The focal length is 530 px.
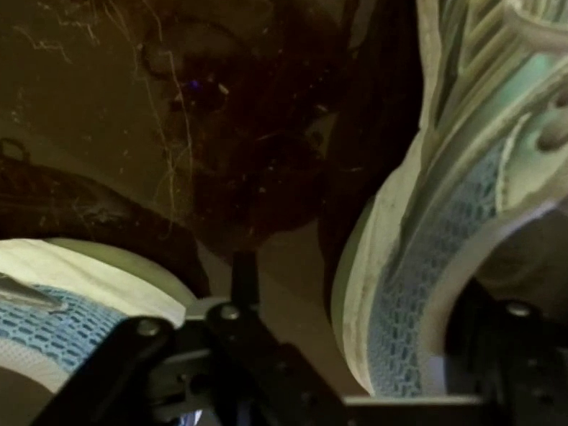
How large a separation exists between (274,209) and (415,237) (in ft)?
0.271

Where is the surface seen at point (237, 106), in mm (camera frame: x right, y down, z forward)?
(-18, -42, 206)

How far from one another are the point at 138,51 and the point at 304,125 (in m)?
0.070

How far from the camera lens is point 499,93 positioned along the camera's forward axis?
0.120 metres

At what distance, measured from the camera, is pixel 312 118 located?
21.0cm

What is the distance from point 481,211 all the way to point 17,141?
172 millimetres

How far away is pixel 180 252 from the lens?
0.716 feet

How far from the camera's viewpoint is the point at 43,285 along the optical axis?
0.163 metres

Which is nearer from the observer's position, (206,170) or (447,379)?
(447,379)

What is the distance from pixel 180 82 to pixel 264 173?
0.159 ft

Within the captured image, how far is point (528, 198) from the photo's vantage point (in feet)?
0.353

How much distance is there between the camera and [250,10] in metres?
0.198

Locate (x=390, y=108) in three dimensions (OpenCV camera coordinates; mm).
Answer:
(42, -41, 212)

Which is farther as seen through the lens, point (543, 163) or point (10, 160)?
point (10, 160)

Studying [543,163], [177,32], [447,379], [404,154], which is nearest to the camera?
[543,163]

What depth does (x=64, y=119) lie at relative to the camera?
201mm

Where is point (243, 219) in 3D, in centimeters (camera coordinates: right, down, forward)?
(-1.7, 0.3, 21.7)

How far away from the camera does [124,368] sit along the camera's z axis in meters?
0.100

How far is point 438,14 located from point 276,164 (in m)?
0.079

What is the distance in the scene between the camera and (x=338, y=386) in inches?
9.50

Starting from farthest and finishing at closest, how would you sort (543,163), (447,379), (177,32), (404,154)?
(404,154), (177,32), (447,379), (543,163)

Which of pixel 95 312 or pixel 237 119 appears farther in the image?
pixel 237 119

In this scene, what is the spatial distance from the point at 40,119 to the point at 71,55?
0.091ft
